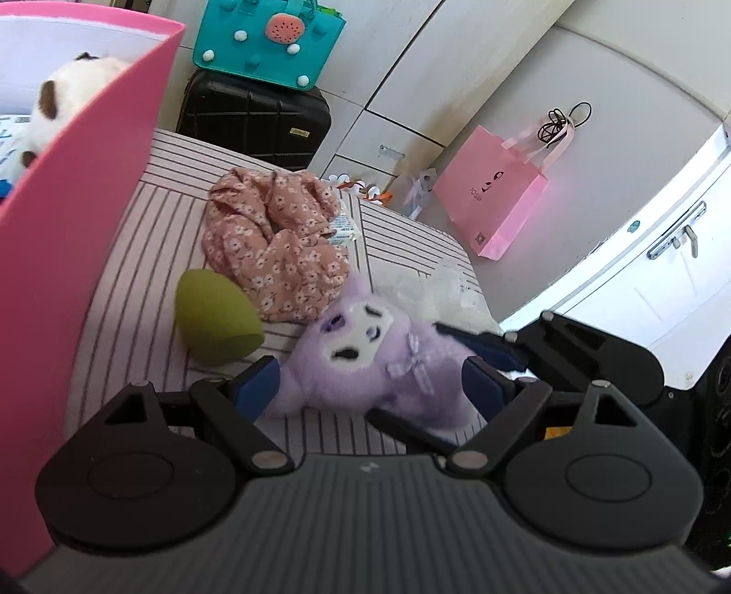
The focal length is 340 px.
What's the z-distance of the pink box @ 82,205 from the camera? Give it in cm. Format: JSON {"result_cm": 9.4}
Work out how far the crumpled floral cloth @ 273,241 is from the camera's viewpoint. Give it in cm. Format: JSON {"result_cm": 17.9}
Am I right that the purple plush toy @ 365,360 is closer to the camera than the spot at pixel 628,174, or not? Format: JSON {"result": true}
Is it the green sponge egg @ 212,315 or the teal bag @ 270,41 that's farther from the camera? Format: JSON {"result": "teal bag"}
